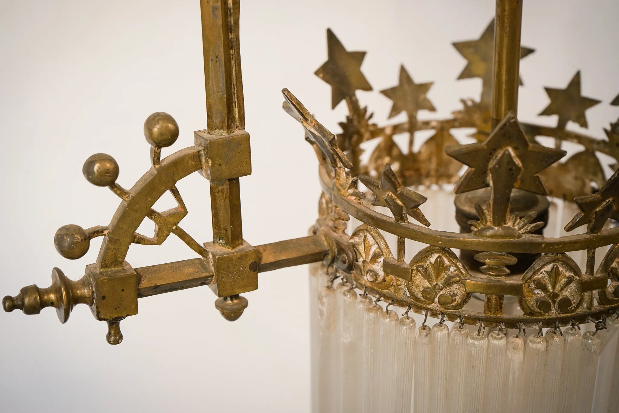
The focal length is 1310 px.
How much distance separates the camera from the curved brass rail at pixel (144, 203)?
58.2 cm.

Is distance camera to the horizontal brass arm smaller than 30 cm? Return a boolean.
False

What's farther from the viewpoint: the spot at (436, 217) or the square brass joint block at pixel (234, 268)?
The spot at (436, 217).

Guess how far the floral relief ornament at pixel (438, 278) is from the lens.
60.1 cm.

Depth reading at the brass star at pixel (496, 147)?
56.2 cm.

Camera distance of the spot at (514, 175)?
56.6 cm.

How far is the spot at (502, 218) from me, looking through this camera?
57.9 cm.

